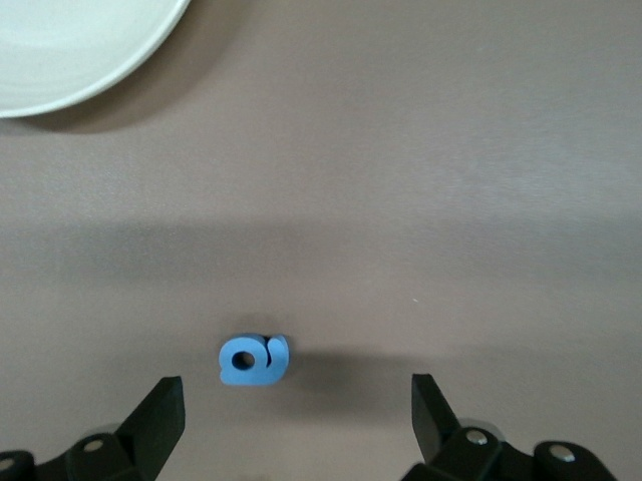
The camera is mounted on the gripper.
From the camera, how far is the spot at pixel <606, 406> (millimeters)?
187 millimeters or so.

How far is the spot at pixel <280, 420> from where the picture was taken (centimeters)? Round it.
20 centimeters from the camera.

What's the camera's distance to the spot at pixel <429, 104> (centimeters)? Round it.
18 centimeters.

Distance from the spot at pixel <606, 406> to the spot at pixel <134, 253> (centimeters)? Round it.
Roughly 24 centimeters in a straight line.

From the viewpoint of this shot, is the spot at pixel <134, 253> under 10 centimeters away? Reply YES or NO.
NO

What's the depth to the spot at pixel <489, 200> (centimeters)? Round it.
Its depth is about 18 centimeters.

